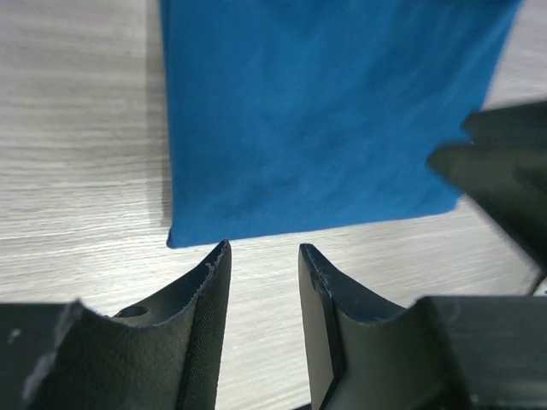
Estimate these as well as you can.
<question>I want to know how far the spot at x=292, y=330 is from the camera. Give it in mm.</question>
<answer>Close to 282 millimetres.</answer>
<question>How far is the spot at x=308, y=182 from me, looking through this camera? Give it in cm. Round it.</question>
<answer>20 centimetres, roughly.</answer>
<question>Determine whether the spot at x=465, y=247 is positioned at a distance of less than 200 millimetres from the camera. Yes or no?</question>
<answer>No</answer>
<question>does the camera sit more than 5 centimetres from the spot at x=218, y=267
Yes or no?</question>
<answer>Yes</answer>
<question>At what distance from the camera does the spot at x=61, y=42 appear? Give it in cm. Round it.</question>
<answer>Looks like 13 centimetres.</answer>
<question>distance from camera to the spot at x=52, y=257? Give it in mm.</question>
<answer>The spot at x=52, y=257 sits about 169 millimetres away.</answer>
